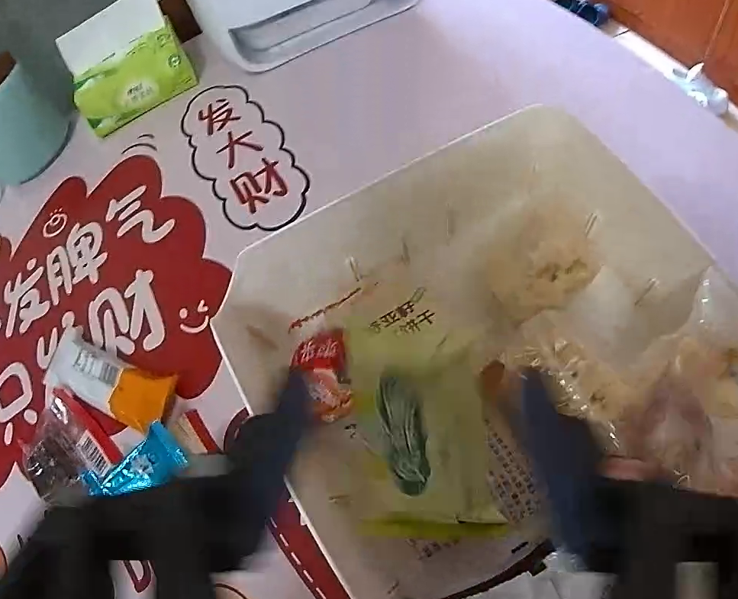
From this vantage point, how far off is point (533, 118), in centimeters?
Roughly 26.5 cm from the viewpoint.
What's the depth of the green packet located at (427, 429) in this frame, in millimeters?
Around 224 mm.
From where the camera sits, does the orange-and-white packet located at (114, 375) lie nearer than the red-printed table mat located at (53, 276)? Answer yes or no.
yes
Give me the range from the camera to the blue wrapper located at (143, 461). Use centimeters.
That's 24.9 cm.
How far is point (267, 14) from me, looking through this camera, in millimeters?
371 mm.
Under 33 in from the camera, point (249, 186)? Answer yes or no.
yes
